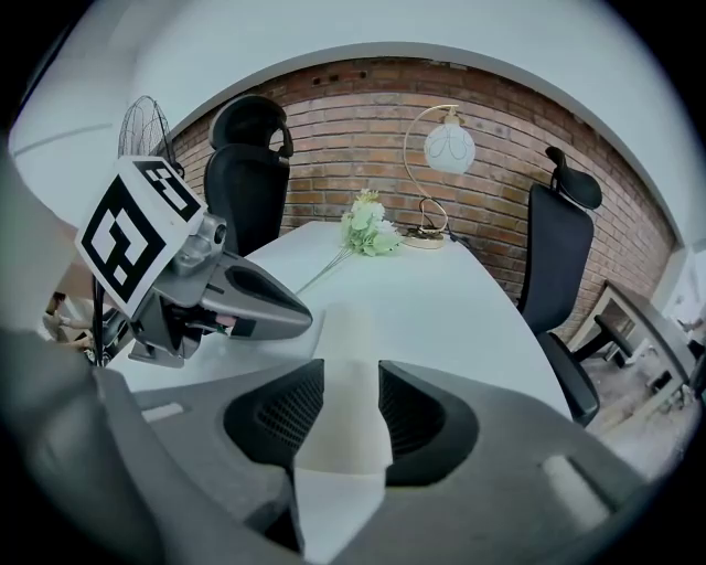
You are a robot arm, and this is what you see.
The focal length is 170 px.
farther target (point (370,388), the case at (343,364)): the case at (343,364)
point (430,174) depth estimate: 53.5 centimetres
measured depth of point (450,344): 17.8 centimetres
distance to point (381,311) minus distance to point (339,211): -47.5 centimetres
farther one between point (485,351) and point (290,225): point (290,225)
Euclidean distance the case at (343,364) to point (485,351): 17.4 centimetres
